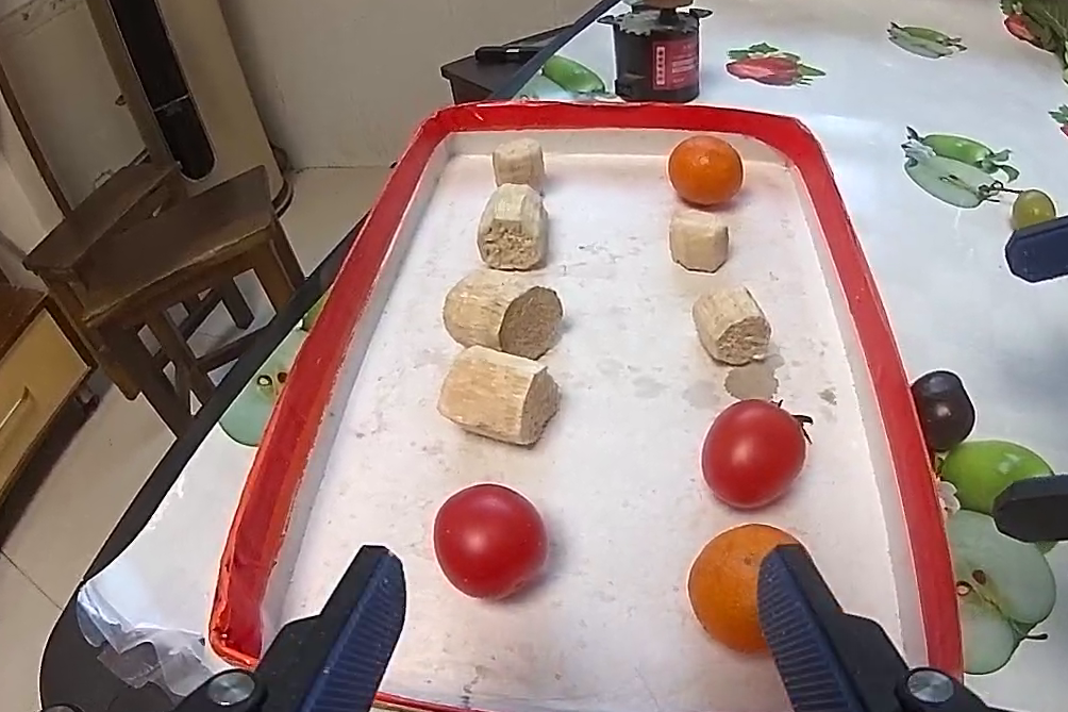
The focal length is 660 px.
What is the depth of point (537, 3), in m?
1.418
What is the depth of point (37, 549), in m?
1.097
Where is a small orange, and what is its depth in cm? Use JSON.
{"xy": [728, 564], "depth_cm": 16.2}
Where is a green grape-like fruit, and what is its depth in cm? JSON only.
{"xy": [982, 468], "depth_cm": 20.6}
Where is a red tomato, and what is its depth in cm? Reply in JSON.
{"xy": [491, 535], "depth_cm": 17.2}
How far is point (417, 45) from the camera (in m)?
1.592
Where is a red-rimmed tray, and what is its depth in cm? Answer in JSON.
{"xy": [603, 646], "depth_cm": 17.7}
